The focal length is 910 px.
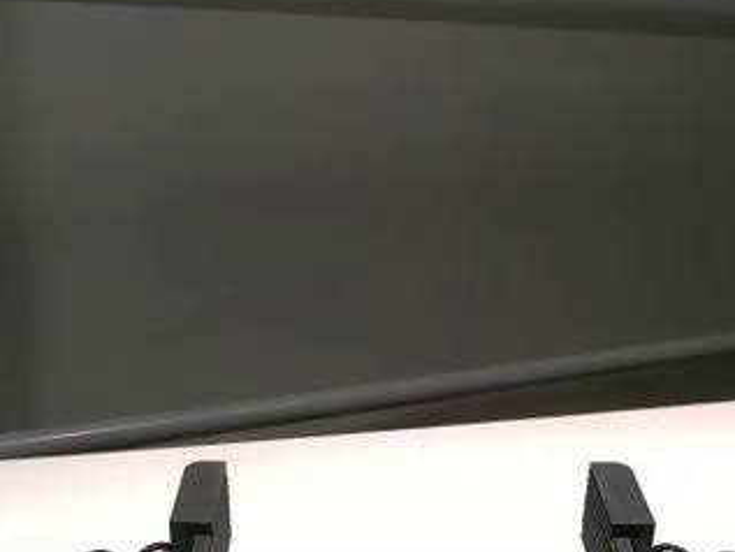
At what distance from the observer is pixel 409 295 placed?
1.015 metres

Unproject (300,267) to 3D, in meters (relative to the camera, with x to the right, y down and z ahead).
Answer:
(-0.070, -0.009, 0.944)

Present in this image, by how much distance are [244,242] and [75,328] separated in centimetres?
18.1

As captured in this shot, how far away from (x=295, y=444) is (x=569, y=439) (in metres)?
0.146

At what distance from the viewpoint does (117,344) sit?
88.3 centimetres

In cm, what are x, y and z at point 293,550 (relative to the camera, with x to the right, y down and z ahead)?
(-3.0, 11.2, 37.5)

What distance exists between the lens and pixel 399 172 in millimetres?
961

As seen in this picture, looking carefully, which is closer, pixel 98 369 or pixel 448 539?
pixel 448 539

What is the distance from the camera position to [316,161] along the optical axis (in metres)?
0.914

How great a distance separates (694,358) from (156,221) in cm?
58.8

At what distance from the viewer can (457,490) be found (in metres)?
0.429

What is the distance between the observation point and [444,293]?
103.7cm

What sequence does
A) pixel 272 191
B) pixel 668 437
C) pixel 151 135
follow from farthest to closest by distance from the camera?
pixel 272 191 → pixel 151 135 → pixel 668 437

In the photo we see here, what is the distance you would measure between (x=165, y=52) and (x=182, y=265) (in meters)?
0.205

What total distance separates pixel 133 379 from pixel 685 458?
0.583m

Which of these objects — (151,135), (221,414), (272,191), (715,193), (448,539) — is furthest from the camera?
(715,193)

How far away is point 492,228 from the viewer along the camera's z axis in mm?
1038

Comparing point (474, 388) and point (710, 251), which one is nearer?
point (474, 388)

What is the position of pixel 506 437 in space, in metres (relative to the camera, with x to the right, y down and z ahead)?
(0.073, 0.085, 0.485)

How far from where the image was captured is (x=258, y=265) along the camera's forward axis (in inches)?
36.33

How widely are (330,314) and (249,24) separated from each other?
316 mm

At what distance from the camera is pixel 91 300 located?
859mm
